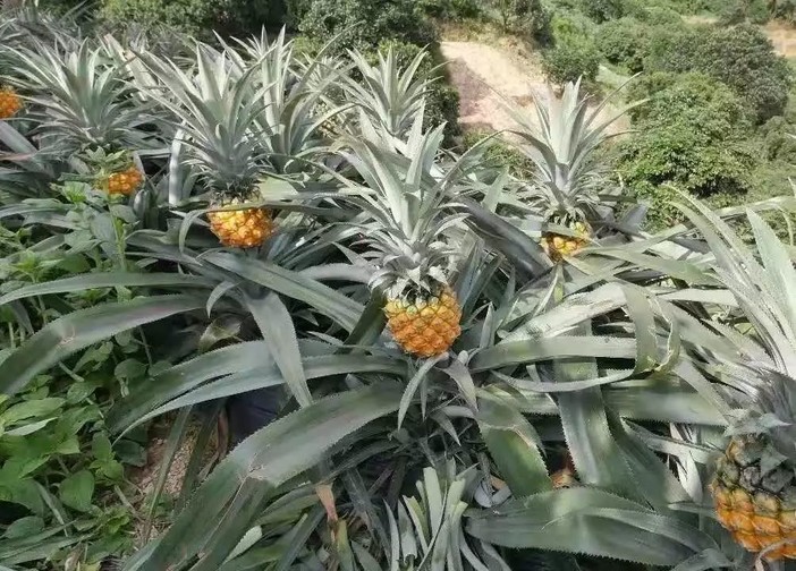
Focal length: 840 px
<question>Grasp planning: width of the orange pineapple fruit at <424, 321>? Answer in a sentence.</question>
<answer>It's about 4.0 inches across.</answer>
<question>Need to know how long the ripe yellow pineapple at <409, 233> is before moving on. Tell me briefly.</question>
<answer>Best guess, 13.3 inches.</answer>
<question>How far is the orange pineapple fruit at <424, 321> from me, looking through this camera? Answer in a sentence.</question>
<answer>Its depth is about 45.5 inches.</answer>
